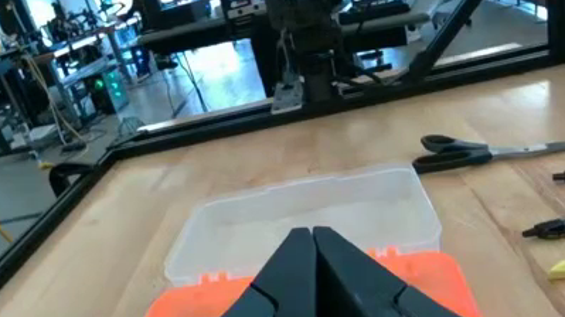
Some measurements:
From fingertips to the dark pen at (555, 228), what's the distance? (in cm) Answer in a sentence. Distance from the claw tips to the dark pen at (555, 228) is estimated at 32.3 cm.
how far forward must the claw go to be level with the small black-handled scissors at (458, 154)
(in cm) Answer in a sentence. The approach-axis offset between the TCP and the small black-handled scissors at (458, 154) is 37.0 cm.
Please report the left/right offset of the small black-handled scissors at (458, 154) from the gripper. (in cm) Answer in a sentence. Taken left-right from the claw, the small black-handled scissors at (458, 154) is located 19.5 cm right.
